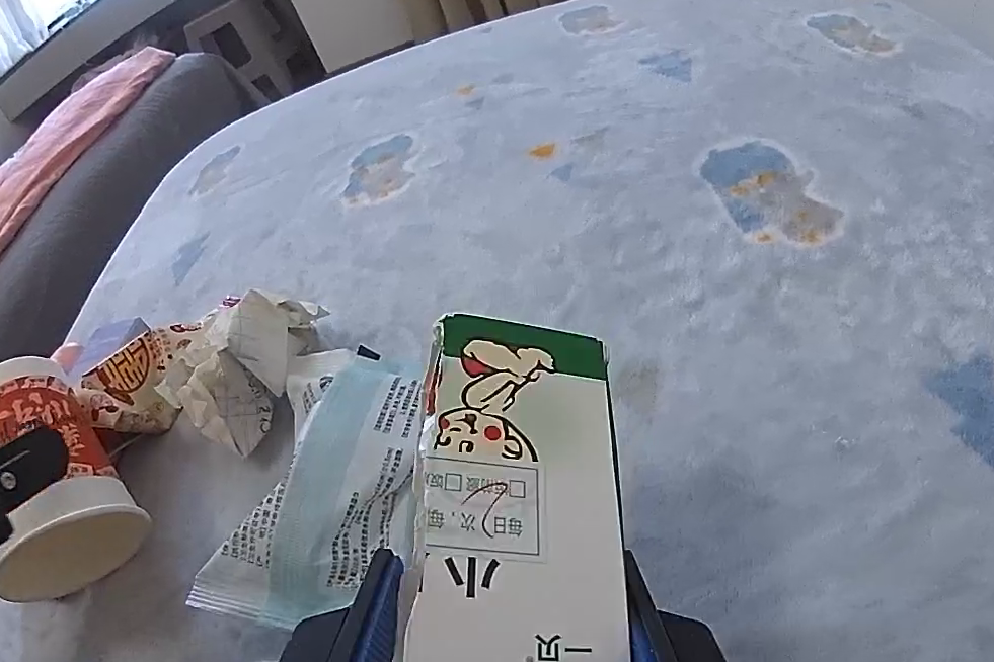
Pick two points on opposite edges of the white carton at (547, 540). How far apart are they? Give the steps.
Actual size: about 3.6 cm
Edges: (415, 530), (623, 546)
Size in the image = sqrt((623 - 415)^2 + (546 - 530)^2) = 209 px
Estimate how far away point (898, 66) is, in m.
0.287
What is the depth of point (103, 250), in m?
0.673
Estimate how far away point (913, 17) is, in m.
0.328
